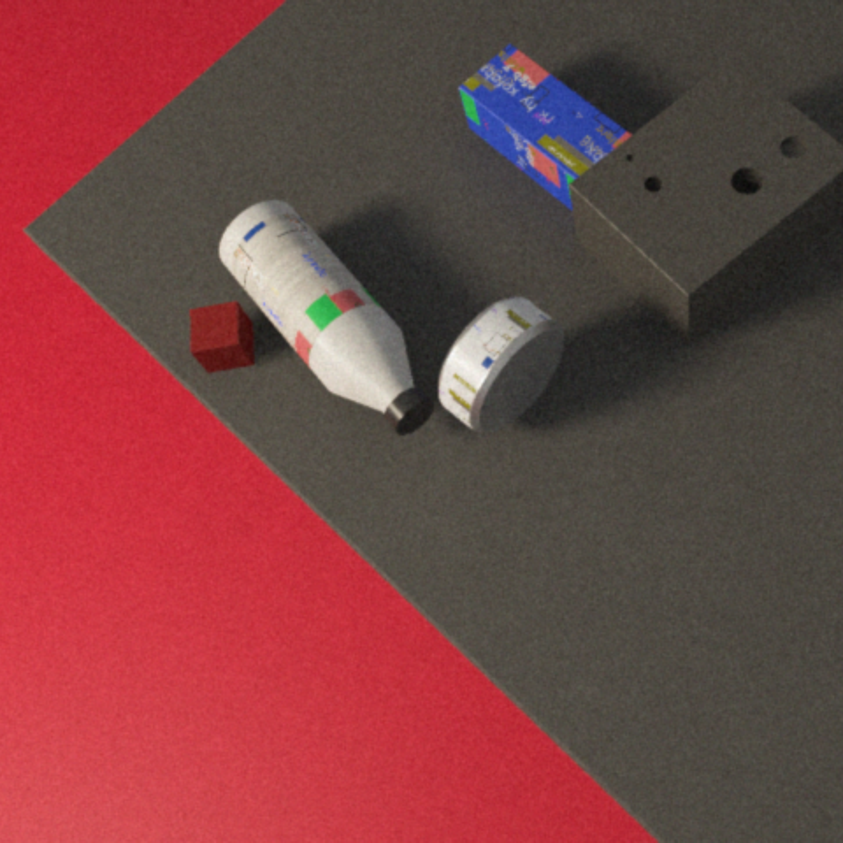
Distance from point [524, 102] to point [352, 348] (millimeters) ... 217 mm
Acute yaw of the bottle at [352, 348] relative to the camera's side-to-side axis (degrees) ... 53°
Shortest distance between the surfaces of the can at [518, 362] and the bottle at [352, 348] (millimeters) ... 7 mm
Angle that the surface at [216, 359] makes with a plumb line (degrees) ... 0°
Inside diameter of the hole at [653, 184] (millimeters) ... 12 mm
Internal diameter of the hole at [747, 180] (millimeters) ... 20 mm
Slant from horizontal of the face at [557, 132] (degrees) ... 0°
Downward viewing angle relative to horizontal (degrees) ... 64°
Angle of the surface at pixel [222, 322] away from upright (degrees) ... 90°
